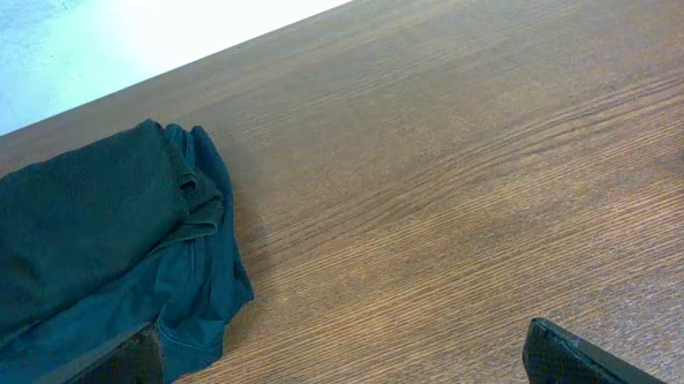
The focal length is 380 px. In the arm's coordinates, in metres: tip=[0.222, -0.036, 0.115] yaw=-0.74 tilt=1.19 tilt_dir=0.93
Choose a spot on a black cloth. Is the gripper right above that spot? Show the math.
Black cloth: at (69, 219)
Where the gripper would land: below the image
Gap right in the image ≈ -0.218 m
Gap up in the image ≈ 0.129 m
Image right, in the arm's axes = (cos(yaw), sin(yaw)) = (cos(-0.74), sin(-0.74)) = (0.738, -0.674)
Image up, in the arm's axes = (-sin(yaw), cos(yaw)) = (0.674, 0.738)
Move = gap right × image right + gap up × image up = -0.218 × (0.738, -0.674) + 0.129 × (0.674, 0.738) = (-0.074, 0.242) m
Target = tip + move = (0.222, -0.036) + (-0.074, 0.242) = (0.148, 0.206) m
Distance to move = √((-0.074)² + 0.242²) = 0.253 m
Lined up (within 0.02 m)? 0.253 ≥ 0.02, so no
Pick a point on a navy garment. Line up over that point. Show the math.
Navy garment: at (201, 302)
Where the gripper would land: below the image
Gap right in the image ≈ -0.114 m
Gap up in the image ≈ 0.070 m
Image right, in the arm's axes = (cos(yaw), sin(yaw)) = (cos(-0.74), sin(-0.74)) = (0.738, -0.674)
Image up, in the arm's axes = (-sin(yaw), cos(yaw)) = (0.674, 0.738)
Move = gap right × image right + gap up × image up = -0.114 × (0.738, -0.674) + 0.070 × (0.674, 0.738) = (-0.037, 0.128) m
Target = tip + move = (0.222, -0.036) + (-0.037, 0.128) = (0.185, 0.092) m
Distance to move = √((-0.037)² + 0.128²) = 0.133 m
Lined up to begin with (within 0.02 m)? 0.133 ≥ 0.02, so no
